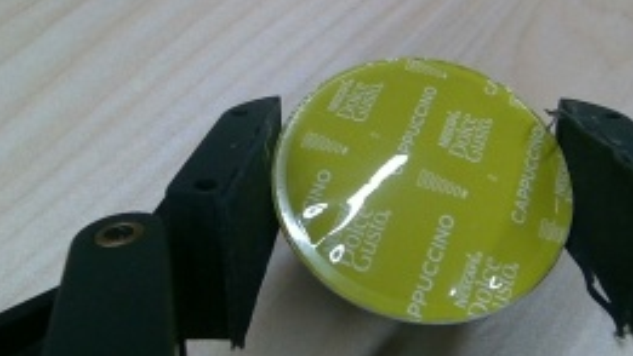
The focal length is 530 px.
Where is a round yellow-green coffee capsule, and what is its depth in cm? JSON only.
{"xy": [420, 180], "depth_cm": 8.1}
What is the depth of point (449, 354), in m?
0.113
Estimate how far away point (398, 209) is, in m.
0.079
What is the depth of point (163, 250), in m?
0.062
